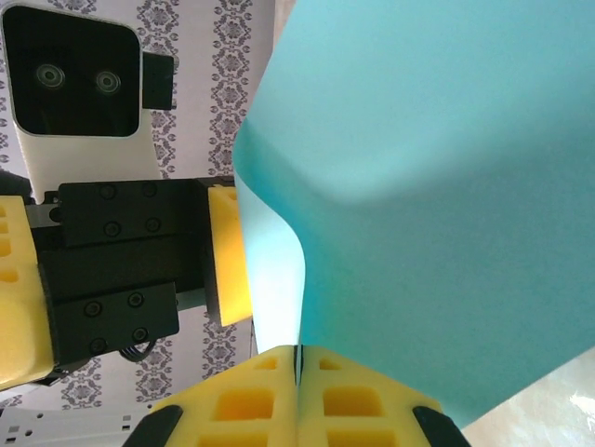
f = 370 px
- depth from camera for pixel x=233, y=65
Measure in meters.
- 0.693 meters
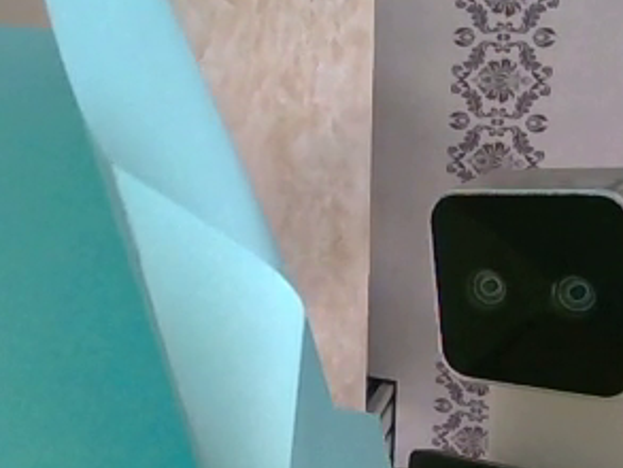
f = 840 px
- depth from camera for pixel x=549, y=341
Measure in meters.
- 0.166 meters
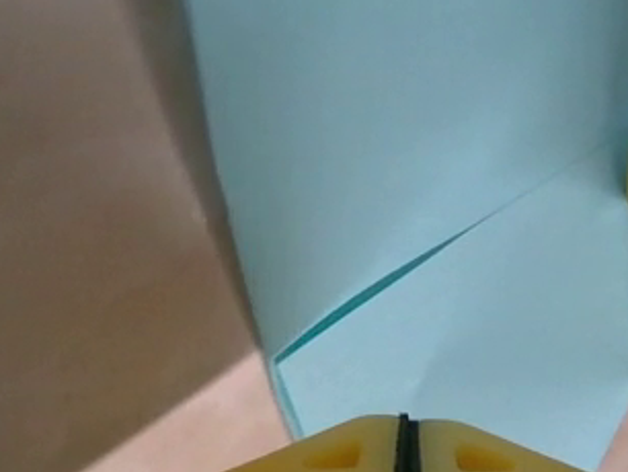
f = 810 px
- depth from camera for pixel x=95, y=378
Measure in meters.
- 0.097 meters
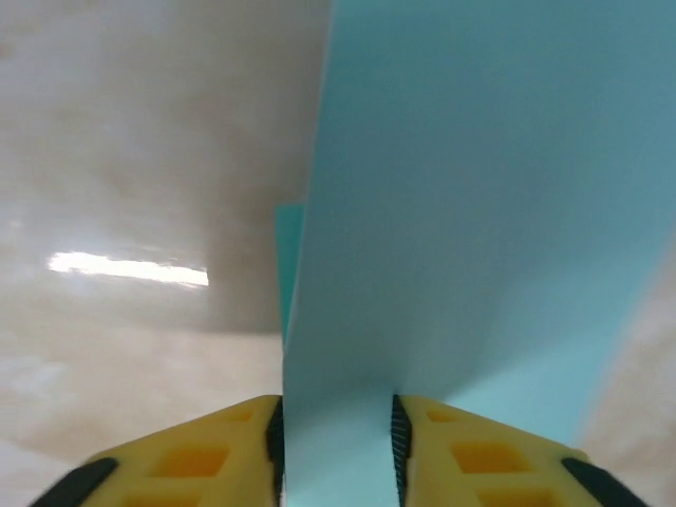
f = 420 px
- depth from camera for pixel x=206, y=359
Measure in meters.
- 0.111 meters
